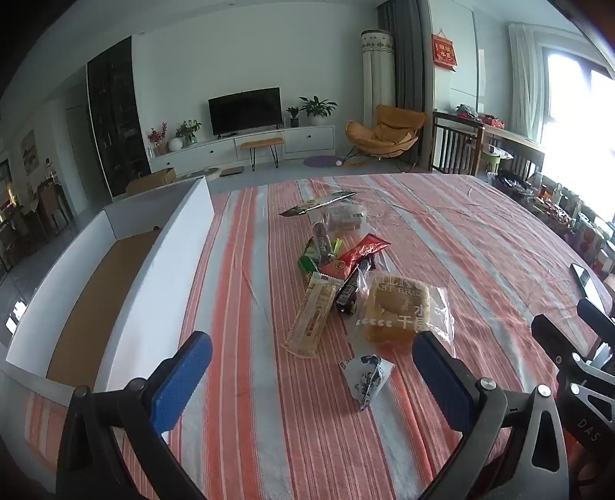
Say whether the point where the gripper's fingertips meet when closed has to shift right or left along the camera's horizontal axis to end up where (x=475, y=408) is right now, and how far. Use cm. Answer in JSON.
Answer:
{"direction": "right", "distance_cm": 5.3}

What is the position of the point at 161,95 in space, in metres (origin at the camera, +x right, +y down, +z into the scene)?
(-1.860, -2.090, 1.931)

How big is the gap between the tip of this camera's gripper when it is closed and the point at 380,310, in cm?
12.1

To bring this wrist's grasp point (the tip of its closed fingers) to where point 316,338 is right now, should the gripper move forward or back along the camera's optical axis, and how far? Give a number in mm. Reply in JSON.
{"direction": "forward", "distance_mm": 112}

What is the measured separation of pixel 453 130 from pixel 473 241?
2078 mm

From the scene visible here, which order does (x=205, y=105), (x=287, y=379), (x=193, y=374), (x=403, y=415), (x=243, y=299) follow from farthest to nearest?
(x=205, y=105) > (x=243, y=299) > (x=287, y=379) > (x=403, y=415) > (x=193, y=374)

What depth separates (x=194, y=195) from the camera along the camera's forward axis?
0.38 metres

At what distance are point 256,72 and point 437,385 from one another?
3.13 metres

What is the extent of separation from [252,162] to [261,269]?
2.55 metres

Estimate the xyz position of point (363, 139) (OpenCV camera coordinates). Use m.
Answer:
(0.458, -1.095, 1.856)

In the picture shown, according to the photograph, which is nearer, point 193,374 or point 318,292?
point 193,374

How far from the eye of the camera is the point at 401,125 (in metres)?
2.04

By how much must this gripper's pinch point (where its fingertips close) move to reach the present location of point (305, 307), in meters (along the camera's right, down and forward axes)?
(-0.006, 0.014, 0.132)

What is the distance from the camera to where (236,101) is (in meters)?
2.23

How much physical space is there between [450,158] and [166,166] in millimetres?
3254

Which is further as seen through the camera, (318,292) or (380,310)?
(318,292)

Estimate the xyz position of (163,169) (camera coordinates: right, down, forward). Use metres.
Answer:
(-1.816, -1.156, 2.323)

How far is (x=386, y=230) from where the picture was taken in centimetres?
42.6

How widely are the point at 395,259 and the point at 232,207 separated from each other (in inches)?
15.66

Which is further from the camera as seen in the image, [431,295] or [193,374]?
[431,295]

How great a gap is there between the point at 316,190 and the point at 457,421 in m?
0.58

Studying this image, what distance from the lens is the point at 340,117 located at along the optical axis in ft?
8.36

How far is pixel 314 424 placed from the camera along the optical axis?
181mm

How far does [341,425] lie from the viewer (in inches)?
7.03

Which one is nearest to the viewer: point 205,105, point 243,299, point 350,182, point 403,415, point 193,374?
point 193,374

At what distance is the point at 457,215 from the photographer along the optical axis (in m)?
0.47

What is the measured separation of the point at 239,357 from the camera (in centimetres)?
24.1
